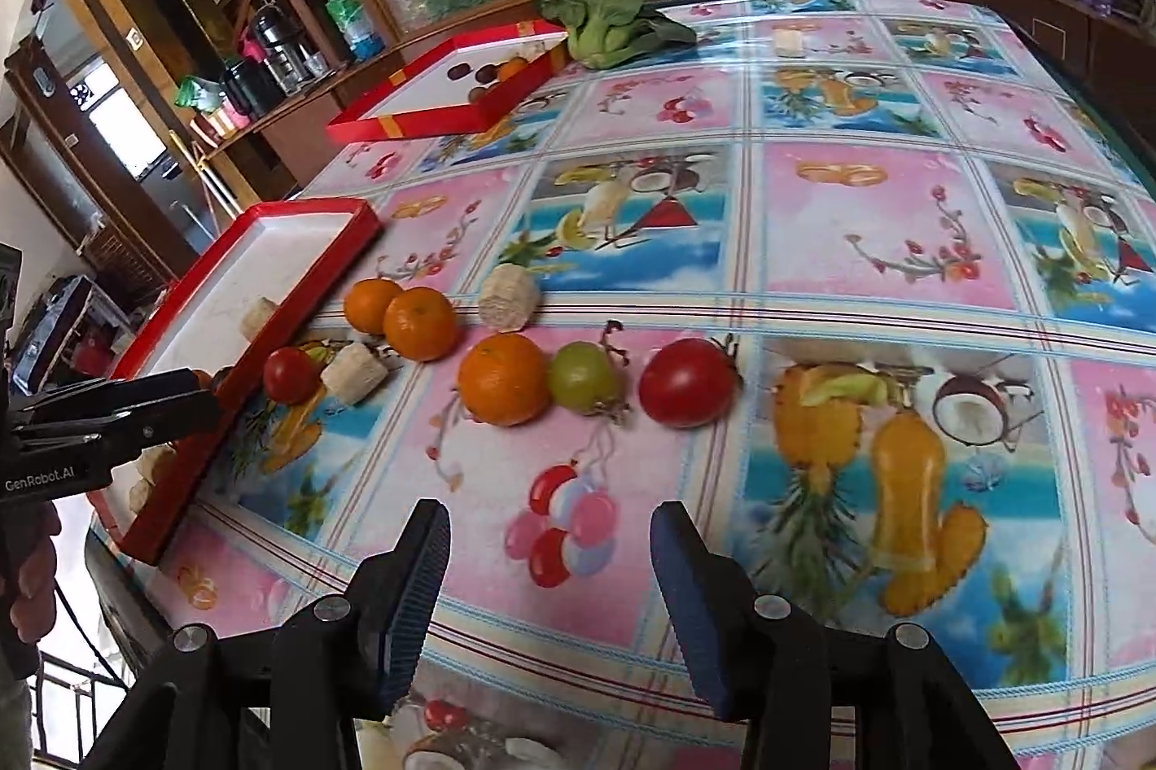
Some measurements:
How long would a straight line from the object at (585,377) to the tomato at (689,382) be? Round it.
Straight line: 0.04 meters.

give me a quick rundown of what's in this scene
A long table with a colorful patterned cloth has produce and red-rimmed trays on it, with leafy greens at the far end. A black two-jaw gripper is in the foreground, and another black gripper held by a hand is at the left. Behind the table there's a wooden counter with assorted items on it and a bright window.

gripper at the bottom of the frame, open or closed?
Open

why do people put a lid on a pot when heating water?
A lid traps heat and steam, so the water boils faster and uses less energy.

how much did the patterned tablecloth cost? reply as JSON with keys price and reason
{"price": null, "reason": "The photo doesn't show what the tablecloth cost."}

